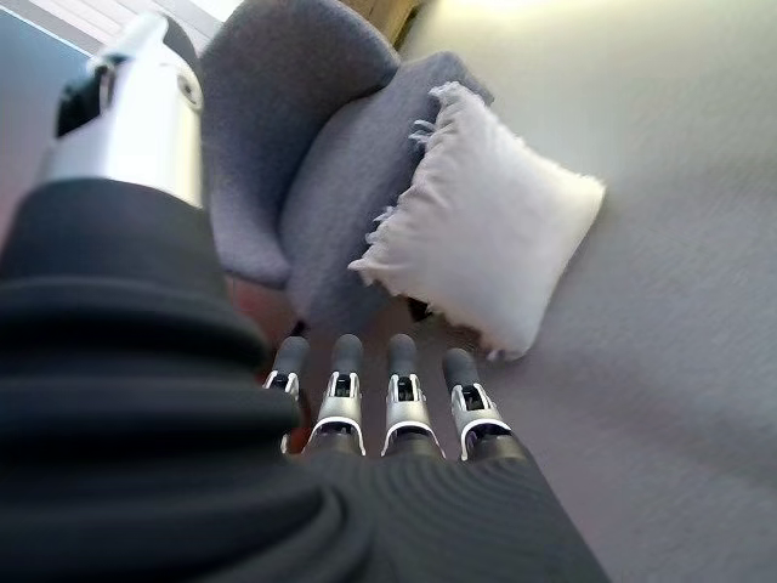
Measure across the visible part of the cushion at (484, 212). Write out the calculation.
Real size ≈ 36.2 cm
Edge pixels: (435, 311), (520, 140)
Size in the image = √((520 - 435)² + (311 - 140)²) = 191 px
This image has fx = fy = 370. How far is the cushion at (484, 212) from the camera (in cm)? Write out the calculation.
Depth = focal length · real size / size in the image = 370 · 36.2 / 191 = 70.1 cm
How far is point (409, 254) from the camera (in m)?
0.698
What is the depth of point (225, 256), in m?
0.892
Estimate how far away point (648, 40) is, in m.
0.850
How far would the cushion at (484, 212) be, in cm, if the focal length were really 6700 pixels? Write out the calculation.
Depth = focal length · real size / size in the image = 6700 · 36.2 / 191 = 1269.8 cm
